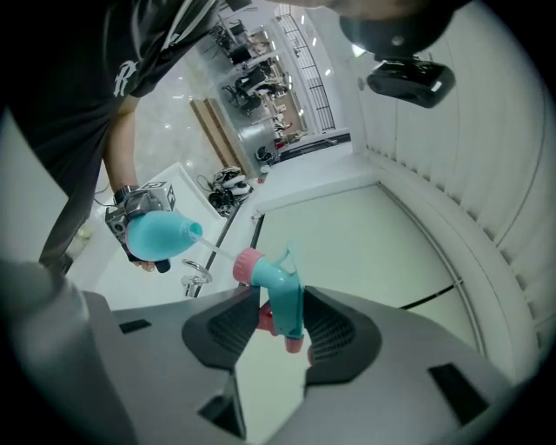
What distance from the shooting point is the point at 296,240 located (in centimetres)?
159.5

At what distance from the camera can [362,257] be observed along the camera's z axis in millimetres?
1110

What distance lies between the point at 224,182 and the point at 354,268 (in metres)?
2.315

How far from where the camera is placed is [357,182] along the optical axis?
192.9 cm

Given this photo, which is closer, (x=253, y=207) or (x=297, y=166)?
(x=253, y=207)

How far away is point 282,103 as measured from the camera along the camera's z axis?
547.0 centimetres

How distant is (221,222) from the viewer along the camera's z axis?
96.6cm

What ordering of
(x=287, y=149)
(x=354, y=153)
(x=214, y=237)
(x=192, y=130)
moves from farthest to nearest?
(x=287, y=149) → (x=354, y=153) → (x=192, y=130) → (x=214, y=237)

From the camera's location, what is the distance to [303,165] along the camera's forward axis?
120.14 inches

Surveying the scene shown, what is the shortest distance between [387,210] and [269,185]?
2.216m

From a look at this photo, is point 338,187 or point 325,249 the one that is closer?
point 325,249

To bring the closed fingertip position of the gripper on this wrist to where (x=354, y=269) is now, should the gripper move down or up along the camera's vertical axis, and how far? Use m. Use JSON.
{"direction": "down", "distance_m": 0.387}

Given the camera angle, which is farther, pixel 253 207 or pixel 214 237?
pixel 253 207

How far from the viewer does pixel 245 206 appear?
236.3cm

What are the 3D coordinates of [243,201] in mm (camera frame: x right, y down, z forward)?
(-767, -411, 2573)

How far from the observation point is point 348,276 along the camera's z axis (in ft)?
3.382

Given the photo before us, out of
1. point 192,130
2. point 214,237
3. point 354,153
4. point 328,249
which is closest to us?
point 214,237

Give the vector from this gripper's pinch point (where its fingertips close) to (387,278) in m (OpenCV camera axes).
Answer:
(0.896, 0.429, 0.763)

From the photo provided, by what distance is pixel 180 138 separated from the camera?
1475mm

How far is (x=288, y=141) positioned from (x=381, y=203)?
6315 mm

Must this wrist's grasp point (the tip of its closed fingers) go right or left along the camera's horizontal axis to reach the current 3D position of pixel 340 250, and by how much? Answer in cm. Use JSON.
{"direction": "right", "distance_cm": 62.0}

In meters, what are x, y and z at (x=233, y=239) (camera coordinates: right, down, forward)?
(-0.668, 0.251, 1.736)

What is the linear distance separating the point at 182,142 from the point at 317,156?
3154 millimetres

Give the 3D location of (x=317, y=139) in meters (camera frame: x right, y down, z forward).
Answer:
(1.707, -3.883, 5.477)

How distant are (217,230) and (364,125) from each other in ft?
10.788

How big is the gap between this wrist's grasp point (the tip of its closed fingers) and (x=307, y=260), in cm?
129.6

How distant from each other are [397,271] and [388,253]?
0.204 m
